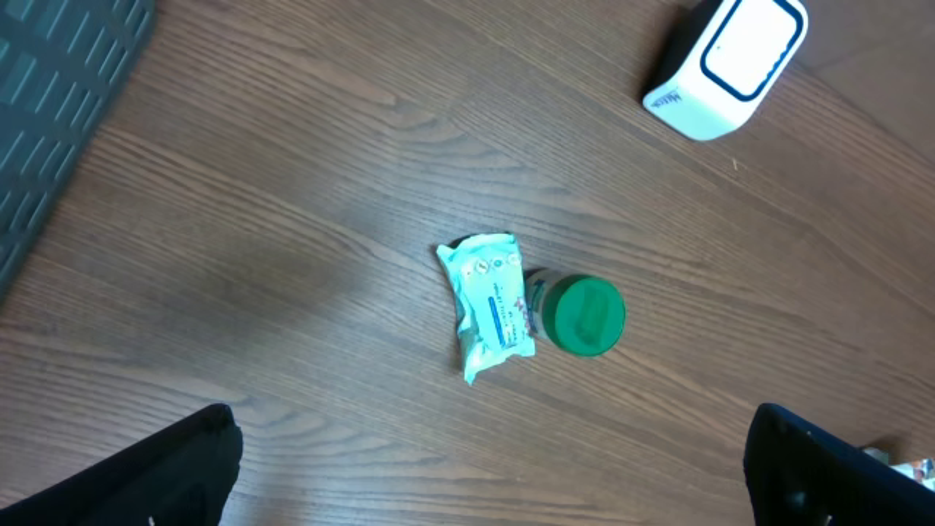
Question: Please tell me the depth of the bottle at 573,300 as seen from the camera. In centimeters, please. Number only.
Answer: 38.1

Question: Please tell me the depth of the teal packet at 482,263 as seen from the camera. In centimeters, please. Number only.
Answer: 42.3

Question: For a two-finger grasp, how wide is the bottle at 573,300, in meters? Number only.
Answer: 0.082

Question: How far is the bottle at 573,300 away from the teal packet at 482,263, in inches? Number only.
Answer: 3.5

